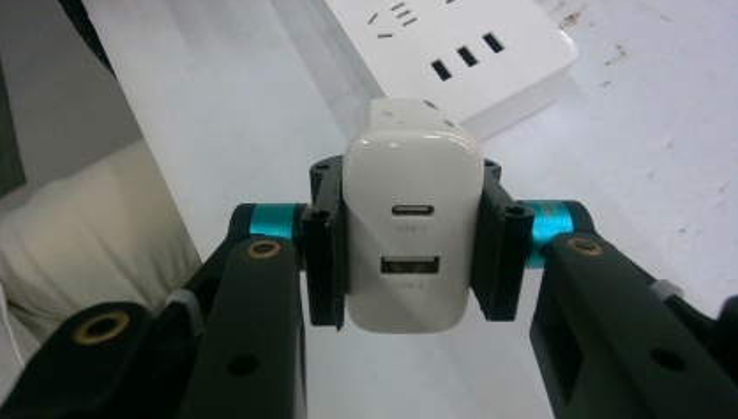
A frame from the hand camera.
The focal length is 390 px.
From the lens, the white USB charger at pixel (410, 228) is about 9 centimetres away.
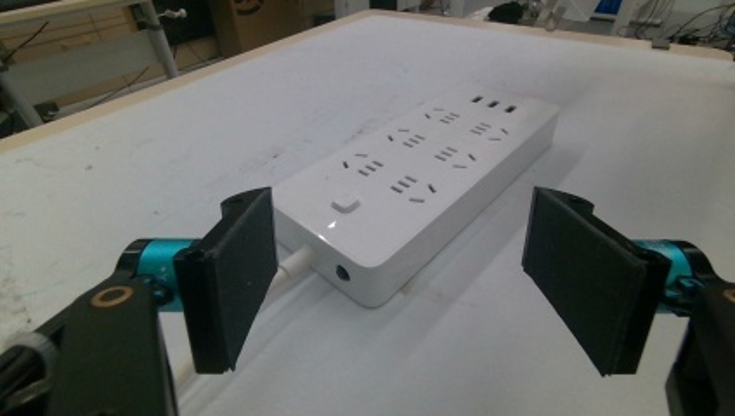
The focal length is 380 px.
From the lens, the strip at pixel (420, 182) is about 21 centimetres away.
